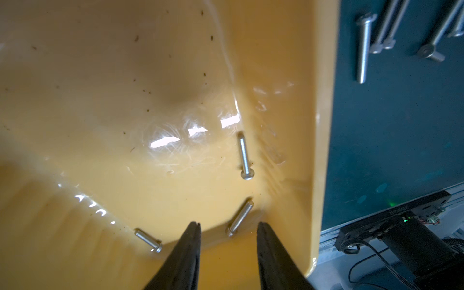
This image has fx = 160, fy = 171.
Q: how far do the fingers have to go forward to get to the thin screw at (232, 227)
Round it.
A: around 2 inches
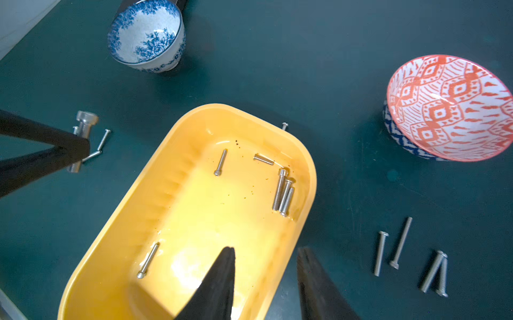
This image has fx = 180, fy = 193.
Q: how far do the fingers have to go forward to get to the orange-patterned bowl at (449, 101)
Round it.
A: around 7 inches
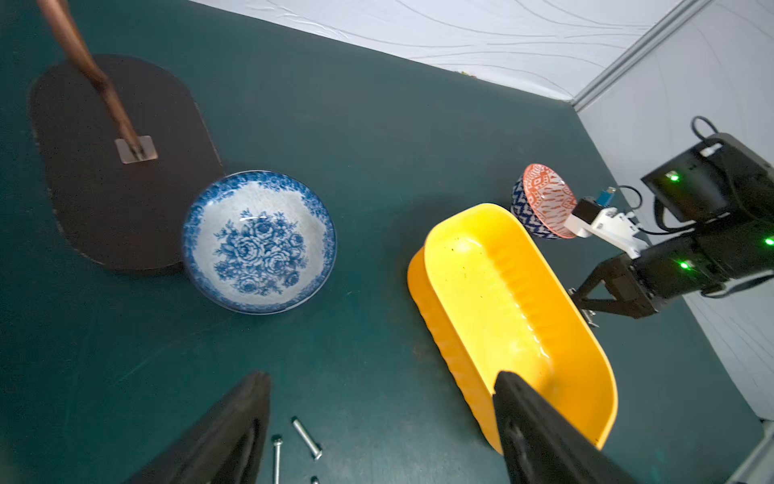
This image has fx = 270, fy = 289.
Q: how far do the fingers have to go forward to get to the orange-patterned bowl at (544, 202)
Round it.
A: around 14 inches
